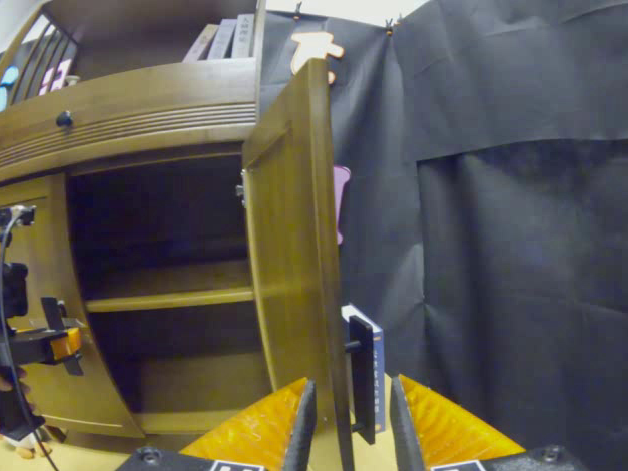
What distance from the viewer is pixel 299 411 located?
0.350 feet

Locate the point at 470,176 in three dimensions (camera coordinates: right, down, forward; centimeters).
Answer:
(39.6, -17.8, 74.2)

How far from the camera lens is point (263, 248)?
12.09 inches

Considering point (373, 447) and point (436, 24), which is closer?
point (373, 447)

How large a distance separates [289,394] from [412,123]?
105.5 centimetres

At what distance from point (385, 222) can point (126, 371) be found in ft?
3.045

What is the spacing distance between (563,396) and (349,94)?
118.9 centimetres

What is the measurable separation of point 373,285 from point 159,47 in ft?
3.617

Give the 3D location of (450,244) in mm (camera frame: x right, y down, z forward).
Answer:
(400, 25, 883)

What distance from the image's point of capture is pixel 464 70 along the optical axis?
68.7cm

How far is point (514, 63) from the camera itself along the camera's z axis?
1.693 ft

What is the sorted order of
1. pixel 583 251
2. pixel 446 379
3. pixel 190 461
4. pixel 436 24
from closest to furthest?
pixel 190 461 < pixel 583 251 < pixel 436 24 < pixel 446 379

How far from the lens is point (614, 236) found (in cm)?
37.2

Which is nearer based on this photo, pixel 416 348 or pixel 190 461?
pixel 190 461

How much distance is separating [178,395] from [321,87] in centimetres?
68.4

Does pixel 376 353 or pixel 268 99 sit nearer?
pixel 376 353

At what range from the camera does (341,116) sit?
1.008m

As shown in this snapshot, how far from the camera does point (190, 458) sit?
2.54 inches

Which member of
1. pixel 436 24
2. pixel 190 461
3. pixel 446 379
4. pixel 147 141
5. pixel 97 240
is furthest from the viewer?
pixel 446 379

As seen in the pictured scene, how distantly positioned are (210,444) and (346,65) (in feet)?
4.048

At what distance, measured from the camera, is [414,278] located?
1061 millimetres

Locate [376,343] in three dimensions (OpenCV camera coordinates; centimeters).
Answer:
(9.5, 19.0, 46.6)

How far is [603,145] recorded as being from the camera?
0.366 metres
